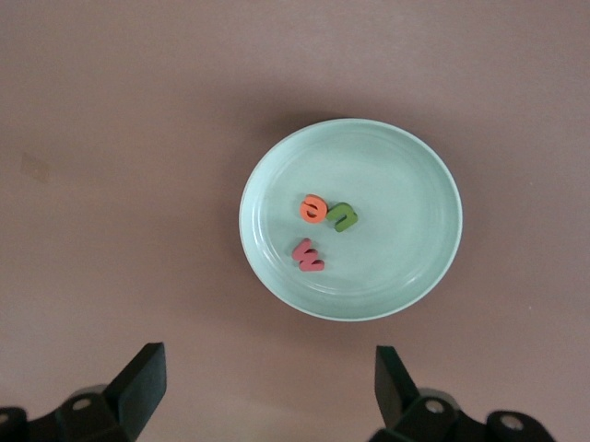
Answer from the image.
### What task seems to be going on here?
Possibly picking or placing small character-shaped pieces

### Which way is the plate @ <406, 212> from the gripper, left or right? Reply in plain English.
Easy: right.

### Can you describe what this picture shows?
A pale mint-green plate holding small orange, green and pinkish-red pieces shaped like characters sits on a plain pinkish-brown surface, with two black gripper fingers at the bottom edge.

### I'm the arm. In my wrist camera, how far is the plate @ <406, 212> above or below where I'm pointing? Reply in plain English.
That's 4.9 centimetres up, gripper frame.

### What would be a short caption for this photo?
Three small colorful pieces on a plate

